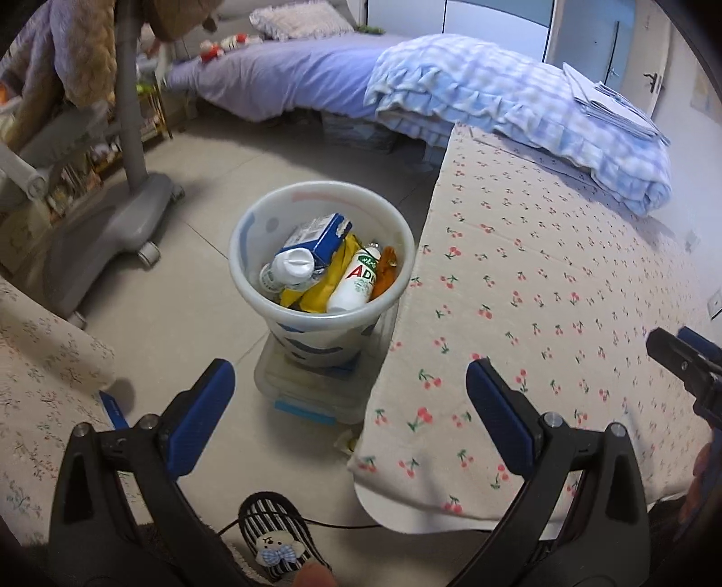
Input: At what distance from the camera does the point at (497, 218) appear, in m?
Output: around 0.290 metres
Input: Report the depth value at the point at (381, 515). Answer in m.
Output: around 0.129 metres
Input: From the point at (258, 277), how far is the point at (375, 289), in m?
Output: around 0.143 metres
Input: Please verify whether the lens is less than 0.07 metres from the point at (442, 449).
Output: nope
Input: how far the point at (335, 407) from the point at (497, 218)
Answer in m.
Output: around 0.317 metres
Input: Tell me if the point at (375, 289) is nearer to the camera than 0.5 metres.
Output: yep
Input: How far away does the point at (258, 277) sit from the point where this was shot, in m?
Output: around 0.327 metres
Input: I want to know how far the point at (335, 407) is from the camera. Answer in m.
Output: around 0.348 metres
